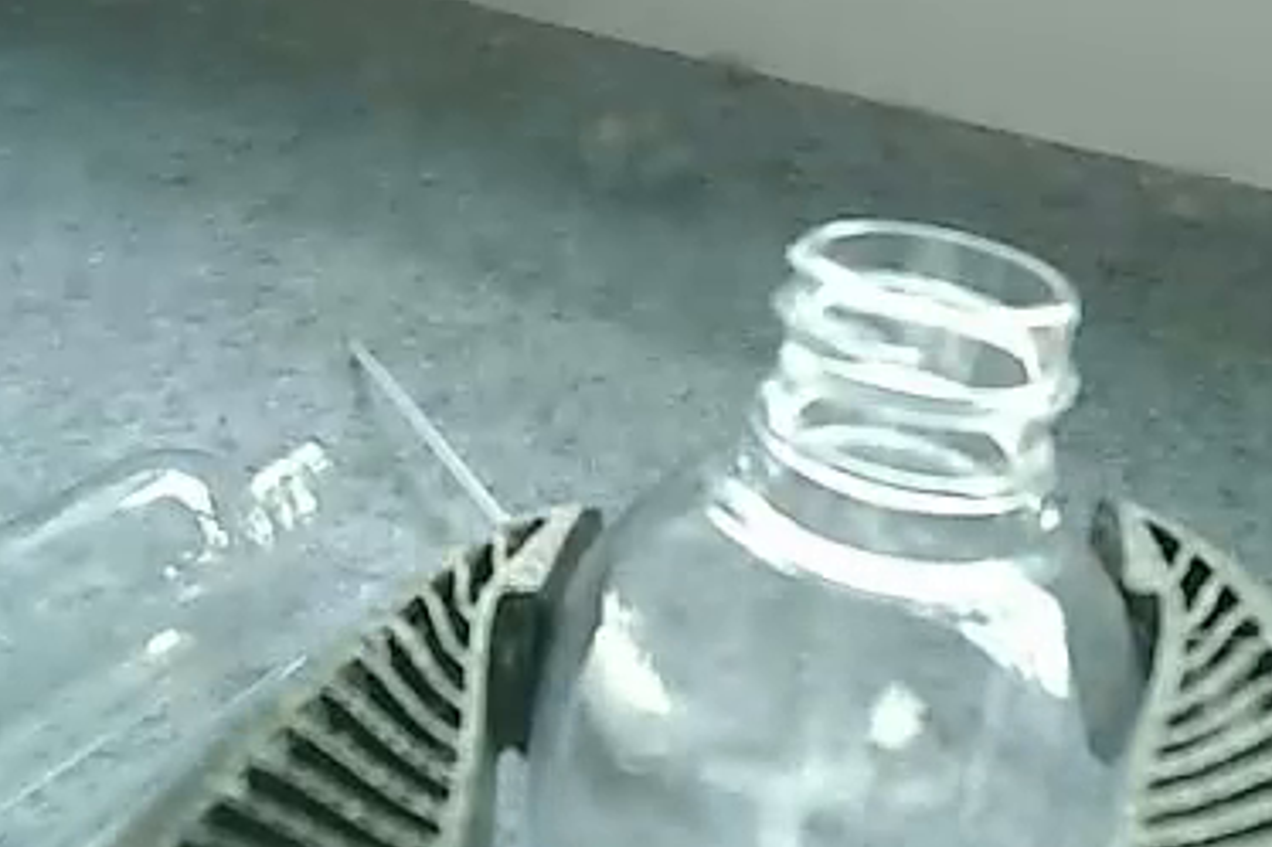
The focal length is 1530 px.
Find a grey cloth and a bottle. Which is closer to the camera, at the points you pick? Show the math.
Grey cloth: pixel (117, 168), depth ≈ 45.1 cm
Bottle: pixel (834, 705), depth ≈ 9.9 cm
Compare the depths: 9.9 < 45.1
Closer to the camera: bottle
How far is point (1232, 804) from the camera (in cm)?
9.3
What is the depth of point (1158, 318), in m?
0.41
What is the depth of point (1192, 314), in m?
0.41
